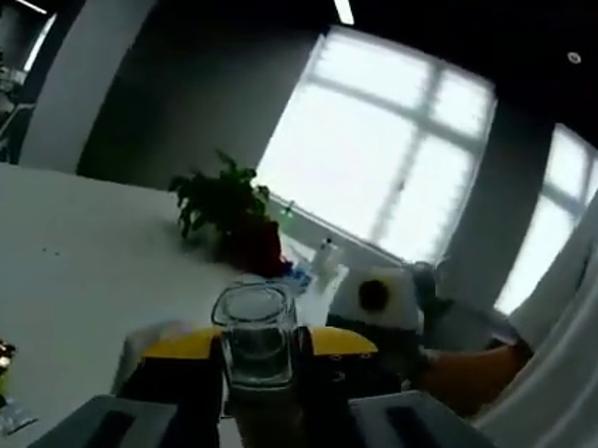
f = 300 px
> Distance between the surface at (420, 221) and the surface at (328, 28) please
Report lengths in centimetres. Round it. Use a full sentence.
The distance from the surface at (420, 221) to the surface at (328, 28) is 199 centimetres.
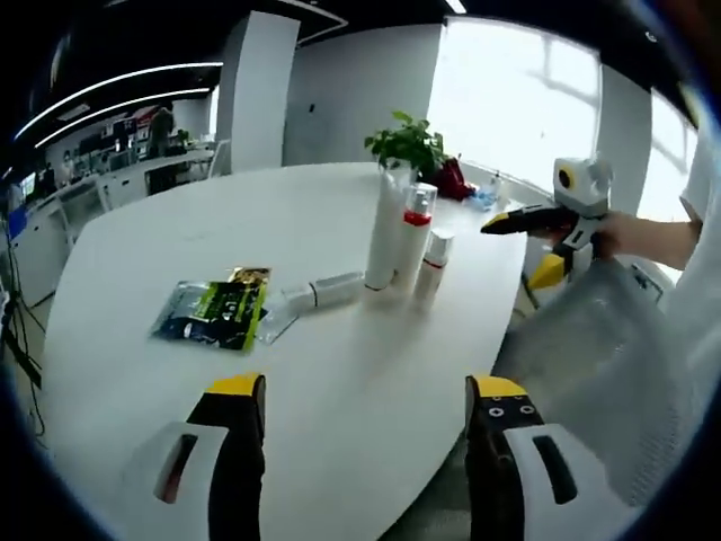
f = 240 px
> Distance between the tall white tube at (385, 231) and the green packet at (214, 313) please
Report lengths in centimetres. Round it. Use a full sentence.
The distance from the tall white tube at (385, 231) to the green packet at (214, 313) is 25 centimetres.
